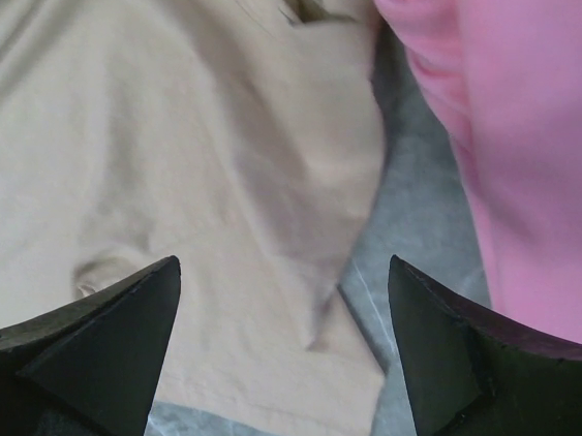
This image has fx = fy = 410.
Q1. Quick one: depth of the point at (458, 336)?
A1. 8.2 cm.

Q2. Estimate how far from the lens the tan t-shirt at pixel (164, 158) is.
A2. 23.5 cm.

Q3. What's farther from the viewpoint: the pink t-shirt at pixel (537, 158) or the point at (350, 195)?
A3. The point at (350, 195).

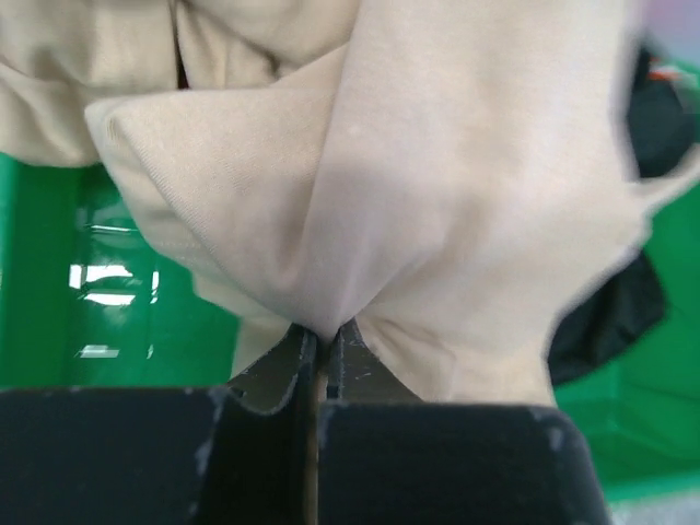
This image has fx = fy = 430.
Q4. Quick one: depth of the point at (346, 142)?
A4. 11.9 cm.

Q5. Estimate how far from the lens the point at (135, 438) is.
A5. 3.1 cm.

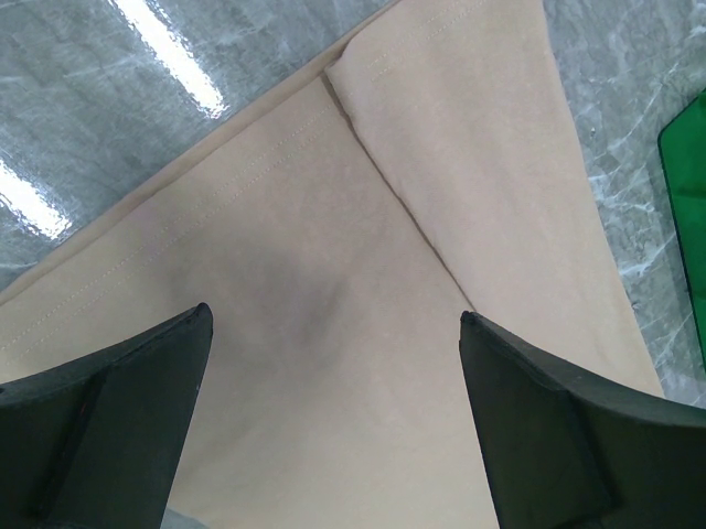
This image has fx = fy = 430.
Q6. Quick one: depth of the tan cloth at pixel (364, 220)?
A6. 24.0 cm.

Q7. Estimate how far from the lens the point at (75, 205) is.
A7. 18.0 cm.

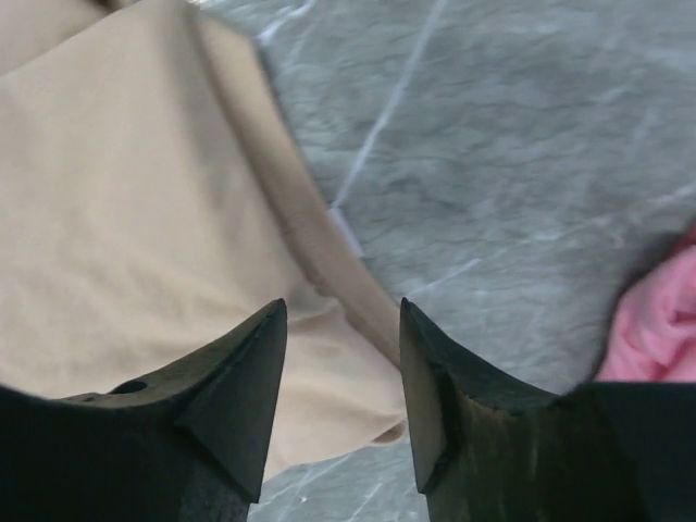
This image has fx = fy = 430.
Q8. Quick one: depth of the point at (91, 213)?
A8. 19.0 cm.

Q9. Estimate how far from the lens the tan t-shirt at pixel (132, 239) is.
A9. 19.8 cm.

